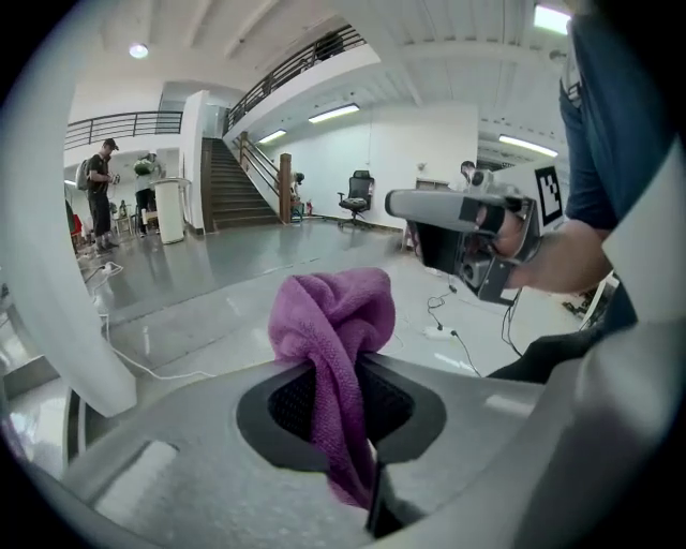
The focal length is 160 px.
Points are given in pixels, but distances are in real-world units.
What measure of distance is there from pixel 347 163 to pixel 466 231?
377.3cm

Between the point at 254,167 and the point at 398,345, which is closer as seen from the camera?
the point at 398,345

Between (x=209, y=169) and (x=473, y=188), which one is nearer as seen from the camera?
(x=473, y=188)

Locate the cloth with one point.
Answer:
[331, 312]

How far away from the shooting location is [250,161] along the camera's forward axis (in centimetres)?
322.2

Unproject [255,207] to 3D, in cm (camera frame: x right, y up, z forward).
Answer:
(-164.8, 127.2, 282.8)

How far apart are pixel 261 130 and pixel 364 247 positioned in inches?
179.09

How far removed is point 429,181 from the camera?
7.502ft

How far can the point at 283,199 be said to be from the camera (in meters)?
2.827

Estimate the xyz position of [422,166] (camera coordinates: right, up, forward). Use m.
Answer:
(1.396, 1.793, 2.277)

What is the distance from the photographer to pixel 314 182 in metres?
3.747

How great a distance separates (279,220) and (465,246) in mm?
3312

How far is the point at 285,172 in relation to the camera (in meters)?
2.612

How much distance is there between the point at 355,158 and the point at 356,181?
550 millimetres

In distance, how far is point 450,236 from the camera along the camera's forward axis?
0.506ft

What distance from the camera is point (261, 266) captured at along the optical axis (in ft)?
3.376

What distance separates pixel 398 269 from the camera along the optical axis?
1.992 metres

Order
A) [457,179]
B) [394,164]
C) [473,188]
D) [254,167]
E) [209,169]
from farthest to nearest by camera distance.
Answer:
[254,167] > [394,164] > [457,179] > [209,169] > [473,188]
